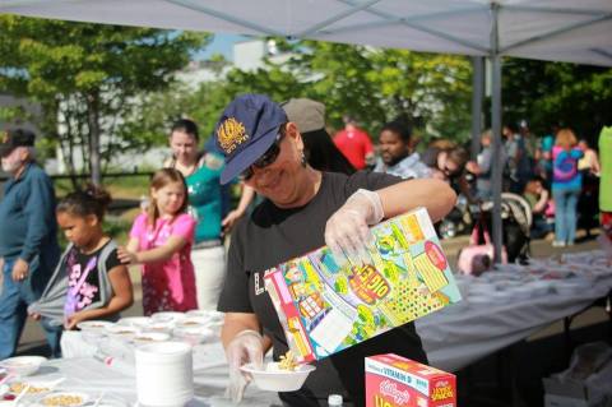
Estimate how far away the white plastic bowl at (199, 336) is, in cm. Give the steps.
Opposite edges: (174, 336), (217, 335)
Actual size ≈ 19.5 cm
Size in pixels = sqrt((217 - 174)^2 + (336 - 335)^2) = 43 px
Focal length ≈ 720 px
Depth = focal length * actual size / size in pixels = 720 * 19.5 / 43 = 326.5 cm
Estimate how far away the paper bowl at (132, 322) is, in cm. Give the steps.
Opposite edges: (117, 323), (151, 321)
Actual size ≈ 16.3 cm
Size in pixels = sqrt((151 - 117)^2 + (323 - 321)^2) = 34 px
Depth = focal length * actual size / size in pixels = 720 * 16.3 / 34 = 345.2 cm
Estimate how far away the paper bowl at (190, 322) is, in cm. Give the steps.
Opposite edges: (177, 323), (208, 321)
Actual size ≈ 15.3 cm
Size in pixels = sqrt((208 - 177)^2 + (323 - 321)^2) = 31 px
Depth = focal length * actual size / size in pixels = 720 * 15.3 / 31 = 355.4 cm
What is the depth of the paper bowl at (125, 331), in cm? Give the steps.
Opposite edges: (108, 328), (138, 333)
Actual size ≈ 13.6 cm
Size in pixels = sqrt((138 - 108)^2 + (333 - 328)^2) = 30 px
Depth = focal length * actual size / size in pixels = 720 * 13.6 / 30 = 326.4 cm
